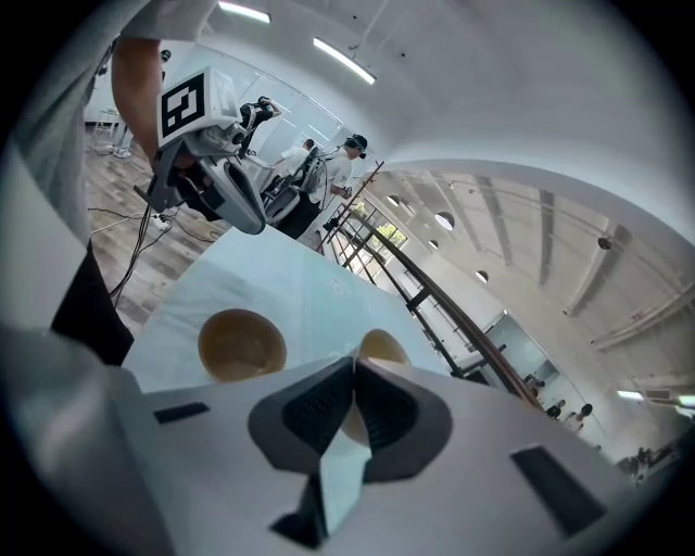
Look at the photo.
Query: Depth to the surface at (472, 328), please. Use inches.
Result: Roughly 30.1 inches
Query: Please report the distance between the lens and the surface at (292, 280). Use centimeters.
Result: Roughly 45.8 centimeters
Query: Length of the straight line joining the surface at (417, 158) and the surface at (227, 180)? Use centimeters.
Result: Roughly 271.4 centimeters
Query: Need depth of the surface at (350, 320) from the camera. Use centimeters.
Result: Roughly 49.6 centimeters
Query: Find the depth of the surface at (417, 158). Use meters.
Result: Roughly 2.027 meters
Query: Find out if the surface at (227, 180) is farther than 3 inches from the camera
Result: Yes
